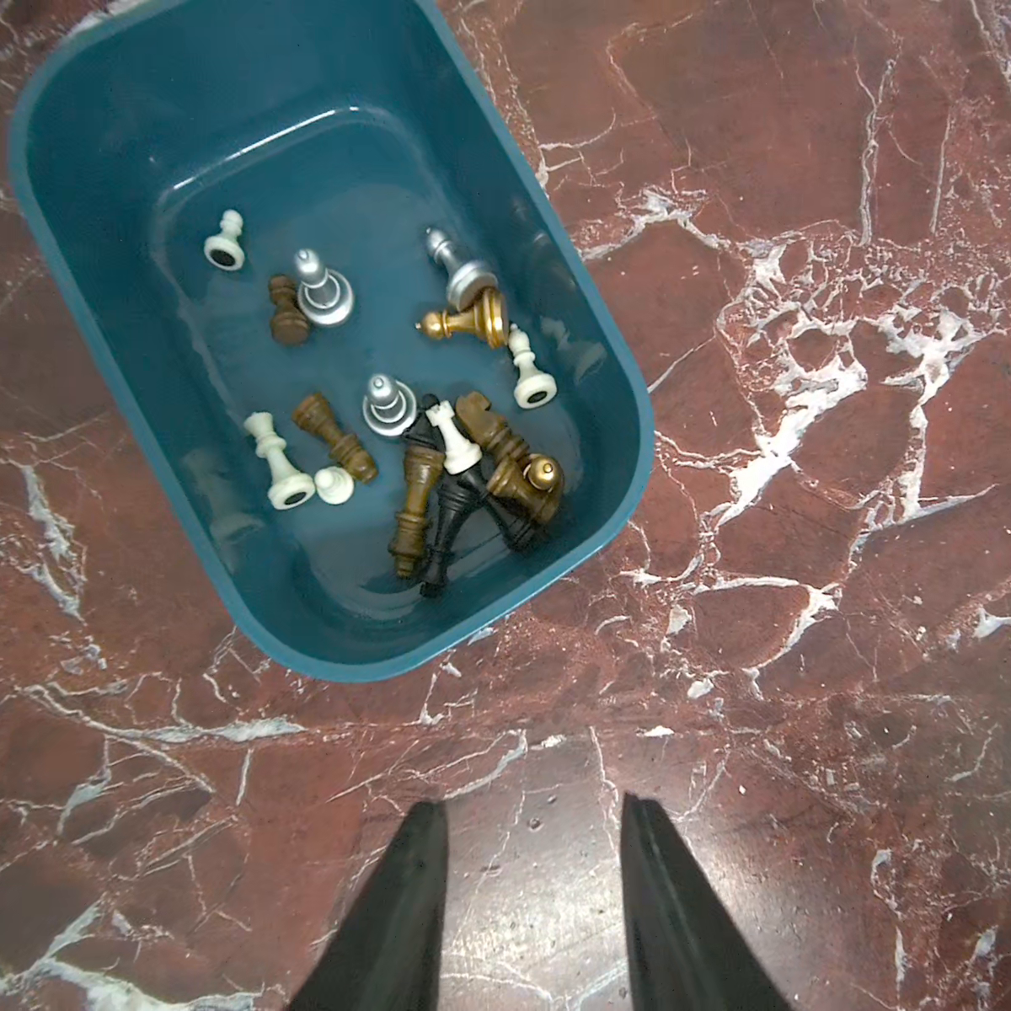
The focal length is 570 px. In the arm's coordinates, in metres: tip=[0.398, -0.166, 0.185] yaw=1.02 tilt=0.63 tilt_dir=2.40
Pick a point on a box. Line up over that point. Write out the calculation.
Box: pixel (95, 200)
Going straight down, the gripper lands at: (482, 678)
Gap right in the image ≈ -0.159 m
Gap up in the image ≈ 0.183 m
Image right, in the arm's axes = (cos(yaw), sin(yaw)) = (cos(1.02), sin(1.02)) = (0.523, 0.852)
Image up, in the arm's axes = (-sin(yaw), cos(yaw)) = (-0.852, 0.523)
Move = gap right × image right + gap up × image up = -0.159 × (0.523, 0.852) + 0.183 × (-0.852, 0.523) = (-0.239, -0.040) m
New position = tip + move = (0.398, -0.166) + (-0.239, -0.040) = (0.159, -0.206) m
Length of the move = √((-0.239)² + (-0.040)²) = 0.242 m
Lined up before moving (within 0.02 m)? 0.242 ≥ 0.02, so no
